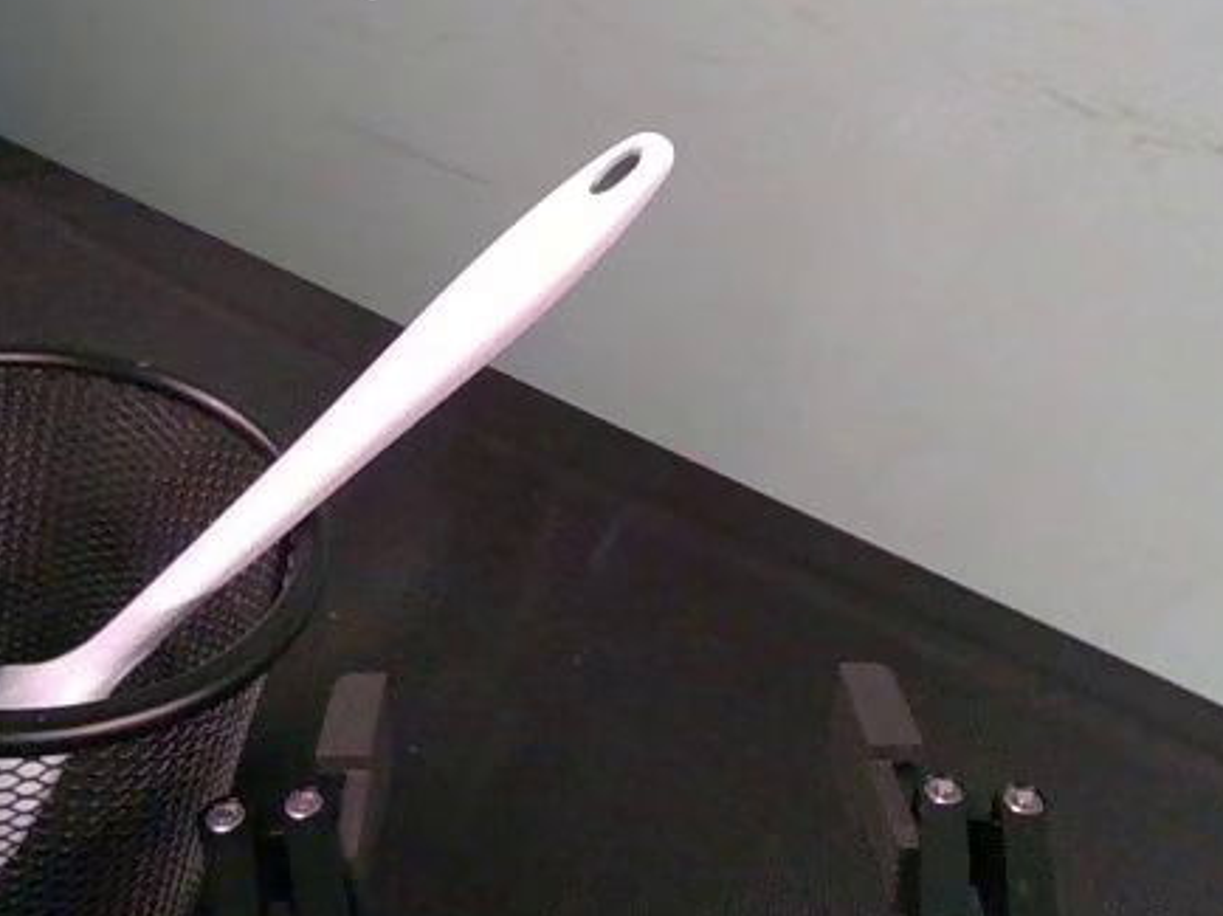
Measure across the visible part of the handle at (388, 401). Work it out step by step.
Real size ≈ 12.9 cm
Opposite edges: (105, 672), (663, 139)
Apparent size = √((663 − 105)² + (672 − 139)²) = 772 px
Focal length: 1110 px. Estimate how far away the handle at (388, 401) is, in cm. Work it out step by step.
Distance = focal length × real size ÷ apparent size = 1110 × 12.9 ÷ 772 = 18.5 cm
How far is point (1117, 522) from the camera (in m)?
0.702
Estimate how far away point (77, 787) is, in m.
0.152
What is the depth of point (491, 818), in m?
0.273
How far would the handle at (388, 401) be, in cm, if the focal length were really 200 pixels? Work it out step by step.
Distance = focal length × real size ÷ apparent size = 200 × 12.9 ÷ 772 = 3.3 cm
